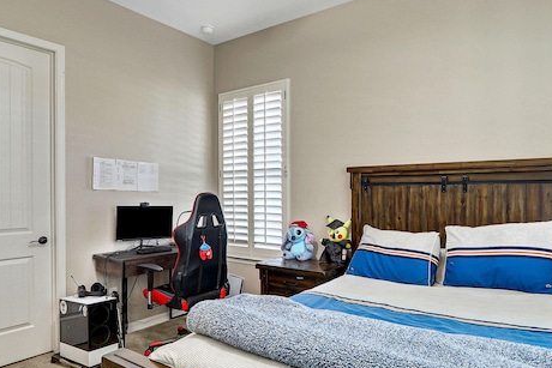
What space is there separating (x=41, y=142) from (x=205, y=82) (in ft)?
5.83

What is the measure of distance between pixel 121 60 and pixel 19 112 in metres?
0.97

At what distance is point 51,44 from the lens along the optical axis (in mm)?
3106

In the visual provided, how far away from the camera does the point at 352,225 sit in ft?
10.3

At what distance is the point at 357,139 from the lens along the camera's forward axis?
10.7 ft

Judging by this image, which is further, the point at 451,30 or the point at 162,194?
the point at 162,194

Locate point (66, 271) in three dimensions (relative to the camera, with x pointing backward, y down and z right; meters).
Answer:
(-3.16, 0.70, -1.66)

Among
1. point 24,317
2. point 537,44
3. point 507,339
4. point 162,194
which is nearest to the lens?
point 507,339

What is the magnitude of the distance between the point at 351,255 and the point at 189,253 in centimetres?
126

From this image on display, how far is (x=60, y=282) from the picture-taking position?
10.2 ft

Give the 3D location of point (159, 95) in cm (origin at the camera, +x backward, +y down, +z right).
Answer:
(-385, -85, -112)

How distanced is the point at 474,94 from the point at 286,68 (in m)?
1.72

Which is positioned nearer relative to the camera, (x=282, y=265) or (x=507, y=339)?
(x=507, y=339)

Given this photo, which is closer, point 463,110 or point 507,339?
point 507,339

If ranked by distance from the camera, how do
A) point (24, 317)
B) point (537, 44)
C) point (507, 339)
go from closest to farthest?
point (507, 339) < point (537, 44) < point (24, 317)

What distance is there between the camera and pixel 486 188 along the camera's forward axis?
2564 millimetres

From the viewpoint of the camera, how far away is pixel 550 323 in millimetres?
1502

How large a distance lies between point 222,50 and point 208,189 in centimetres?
151

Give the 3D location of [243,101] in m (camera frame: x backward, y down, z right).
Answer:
(-4.06, -0.85, -0.33)

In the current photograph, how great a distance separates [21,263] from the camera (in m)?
2.96

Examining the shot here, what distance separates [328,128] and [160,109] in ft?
5.41

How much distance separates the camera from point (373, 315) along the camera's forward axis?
167cm

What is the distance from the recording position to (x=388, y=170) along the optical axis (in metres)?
2.97
